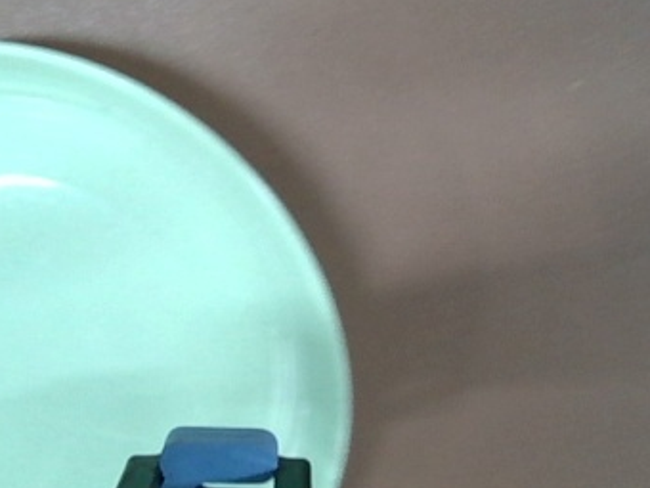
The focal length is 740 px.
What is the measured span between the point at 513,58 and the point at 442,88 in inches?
0.79

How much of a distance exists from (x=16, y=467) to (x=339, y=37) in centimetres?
17.2

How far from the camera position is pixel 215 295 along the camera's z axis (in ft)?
0.717

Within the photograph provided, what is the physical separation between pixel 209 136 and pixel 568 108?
9.8cm

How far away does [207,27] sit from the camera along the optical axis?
0.202 meters

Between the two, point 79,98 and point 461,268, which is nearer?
point 79,98

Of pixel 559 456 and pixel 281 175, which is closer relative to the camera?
pixel 281 175

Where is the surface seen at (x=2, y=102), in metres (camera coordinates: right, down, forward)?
(-0.090, -0.040, 0.200)

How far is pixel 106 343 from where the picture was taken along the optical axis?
8.85 inches

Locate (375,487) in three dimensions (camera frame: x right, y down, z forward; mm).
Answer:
(16, 79, 241)

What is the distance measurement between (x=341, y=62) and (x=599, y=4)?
0.069 metres

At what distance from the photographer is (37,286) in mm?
220

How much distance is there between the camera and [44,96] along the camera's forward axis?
0.648 ft

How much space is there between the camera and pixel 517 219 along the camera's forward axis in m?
0.216

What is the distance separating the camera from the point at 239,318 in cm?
22.0

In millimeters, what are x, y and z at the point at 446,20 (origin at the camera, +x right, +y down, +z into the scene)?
(32, -60, 201)

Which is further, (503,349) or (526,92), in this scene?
(503,349)

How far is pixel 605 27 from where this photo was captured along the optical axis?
201mm

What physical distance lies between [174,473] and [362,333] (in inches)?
3.57

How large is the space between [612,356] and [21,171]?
0.183m

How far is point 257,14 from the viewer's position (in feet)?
0.660
